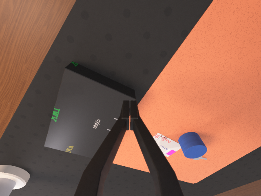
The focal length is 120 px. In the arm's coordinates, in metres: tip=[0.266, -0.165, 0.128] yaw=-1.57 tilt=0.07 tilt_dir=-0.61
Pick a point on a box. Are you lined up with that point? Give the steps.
Box: at (85, 111)
Where the gripper would land: (128, 78)
Gap right in the picture ≈ -0.068 m
Gap up in the picture ≈ -0.041 m
Picture right, in the arm's axes = (cos(yaw), sin(yaw)) = (cos(-1.57), sin(-1.57)) = (0.001, -1.000)
Picture up, in the arm's axes = (-sin(yaw), cos(yaw)) = (1.000, 0.001)
Move = gap right * picture right + gap up * picture up = -0.068 * (0.001, -1.000) + (-0.041) * (1.000, 0.001) = (-0.041, 0.068) m
Goal = tip + move = (0.266, -0.165) + (-0.041, 0.068) = (0.225, -0.097) m
Length of the move = sqrt((-0.041)^2 + 0.068^2) = 0.079 m
Lined up (within 0.02 m)? 0.079 >= 0.02, so no
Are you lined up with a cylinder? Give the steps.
Cylinder: at (192, 145)
Where the gripper would land: (128, 78)
Gap right in the picture ≈ 0.127 m
Gap up in the picture ≈ -0.131 m
Picture right, in the arm's axes = (cos(yaw), sin(yaw)) = (cos(-1.57), sin(-1.57)) = (0.001, -1.000)
Picture up, in the arm's axes = (-sin(yaw), cos(yaw)) = (1.000, 0.001)
Move = gap right * picture right + gap up * picture up = 0.127 * (0.001, -1.000) + (-0.131) * (1.000, 0.001) = (-0.131, -0.127) m
Goal = tip + move = (0.266, -0.165) + (-0.131, -0.127) = (0.135, -0.292) m
Length of the move = sqrt((-0.131)^2 + (-0.127)^2) = 0.182 m
Lined up (within 0.02 m)? 0.182 >= 0.02, so no
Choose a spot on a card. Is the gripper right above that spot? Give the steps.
Card: at (166, 144)
Where the gripper would land: (128, 78)
Gap right in the picture ≈ 0.091 m
Gap up in the picture ≈ -0.170 m
Picture right, in the arm's axes = (cos(yaw), sin(yaw)) = (cos(-1.57), sin(-1.57)) = (0.001, -1.000)
Picture up, in the arm's axes = (-sin(yaw), cos(yaw)) = (1.000, 0.001)
Move = gap right * picture right + gap up * picture up = 0.091 * (0.001, -1.000) + (-0.170) * (1.000, 0.001) = (-0.170, -0.091) m
Goal = tip + move = (0.266, -0.165) + (-0.170, -0.091) = (0.096, -0.256) m
Length of the move = sqrt((-0.170)^2 + (-0.091)^2) = 0.193 m
Lined up (within 0.02 m)? 0.193 >= 0.02, so no
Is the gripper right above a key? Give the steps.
Key: at (200, 158)
Where the gripper would land: (128, 78)
Gap right in the picture ≈ 0.190 m
Gap up in the picture ≈ -0.227 m
Picture right, in the arm's axes = (cos(yaw), sin(yaw)) = (cos(-1.57), sin(-1.57)) = (0.001, -1.000)
Picture up, in the arm's axes = (-sin(yaw), cos(yaw)) = (1.000, 0.001)
Move = gap right * picture right + gap up * picture up = 0.190 * (0.001, -1.000) + (-0.227) * (1.000, 0.001) = (-0.227, -0.190) m
Goal = tip + move = (0.266, -0.165) + (-0.227, -0.190) = (0.039, -0.355) m
Length of the move = sqrt((-0.227)^2 + (-0.190)^2) = 0.296 m
Lined up (within 0.02 m)? 0.296 >= 0.02, so no
